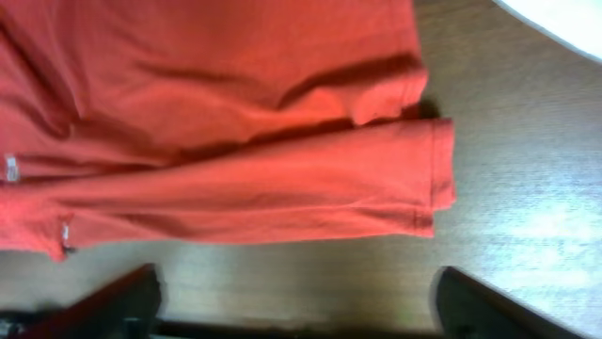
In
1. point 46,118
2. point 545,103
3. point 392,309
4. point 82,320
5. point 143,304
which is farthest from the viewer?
point 46,118

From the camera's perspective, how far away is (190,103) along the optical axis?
300 millimetres

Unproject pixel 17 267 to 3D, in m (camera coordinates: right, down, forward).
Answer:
(-0.447, 0.158, 0.482)

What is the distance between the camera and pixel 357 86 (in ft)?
0.828

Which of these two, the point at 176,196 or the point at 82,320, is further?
the point at 176,196

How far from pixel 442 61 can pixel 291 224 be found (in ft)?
0.660

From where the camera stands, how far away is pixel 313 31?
254mm

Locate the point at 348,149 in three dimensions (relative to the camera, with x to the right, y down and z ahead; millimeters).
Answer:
(43, -16, 264)

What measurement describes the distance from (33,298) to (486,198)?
66.9cm

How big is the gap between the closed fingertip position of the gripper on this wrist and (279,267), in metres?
0.260

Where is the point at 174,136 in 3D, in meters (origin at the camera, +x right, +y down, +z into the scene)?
(-0.130, -0.034, 0.320)

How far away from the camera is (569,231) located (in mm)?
252

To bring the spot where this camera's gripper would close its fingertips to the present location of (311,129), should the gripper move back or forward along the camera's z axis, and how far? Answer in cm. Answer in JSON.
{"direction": "forward", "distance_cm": 18.0}

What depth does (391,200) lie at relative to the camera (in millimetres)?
274

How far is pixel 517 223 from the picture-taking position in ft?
0.855

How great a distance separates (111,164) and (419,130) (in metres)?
0.326

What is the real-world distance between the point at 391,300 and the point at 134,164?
12.37 inches

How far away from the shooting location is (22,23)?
32.2 cm

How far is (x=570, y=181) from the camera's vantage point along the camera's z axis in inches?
9.44

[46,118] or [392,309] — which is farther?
[46,118]

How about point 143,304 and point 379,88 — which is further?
point 379,88

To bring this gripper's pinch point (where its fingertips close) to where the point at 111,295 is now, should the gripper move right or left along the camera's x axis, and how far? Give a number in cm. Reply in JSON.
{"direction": "left", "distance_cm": 4.3}

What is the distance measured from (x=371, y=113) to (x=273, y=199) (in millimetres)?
126

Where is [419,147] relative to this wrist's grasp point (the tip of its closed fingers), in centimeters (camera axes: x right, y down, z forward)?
(10.0, -5.2, 15.6)

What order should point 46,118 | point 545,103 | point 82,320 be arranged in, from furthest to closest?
point 46,118 → point 545,103 → point 82,320

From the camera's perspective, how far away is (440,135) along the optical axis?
0.245 m

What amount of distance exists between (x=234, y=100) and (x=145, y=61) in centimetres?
10.1
